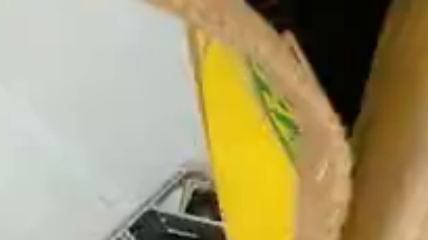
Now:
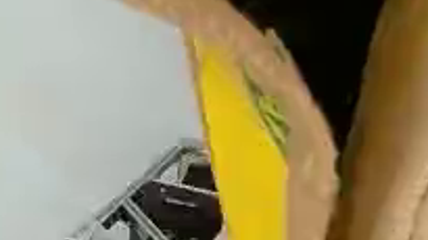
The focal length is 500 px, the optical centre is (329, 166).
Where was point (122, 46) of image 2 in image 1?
[162, 26]
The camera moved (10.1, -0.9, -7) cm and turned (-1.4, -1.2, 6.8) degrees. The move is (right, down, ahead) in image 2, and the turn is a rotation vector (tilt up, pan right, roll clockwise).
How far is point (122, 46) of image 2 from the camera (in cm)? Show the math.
In image 1: (162, 26)
Lens distortion: small
Without the rotation = (162, 26) rotated by (1.4, 1.2, -6.8) degrees = (156, 34)
Shift in x = 156 - 122 = 34 px
Pixels from centre = 156 - 329 = -173 px
Depth = (focal length * move right - pixels from centre * move ahead) / shift = (500 * 10.1 - (-173) * (-7)) / 34 = (5050 - 1211) / 34 = 3839 / 34 = 112.9 cm
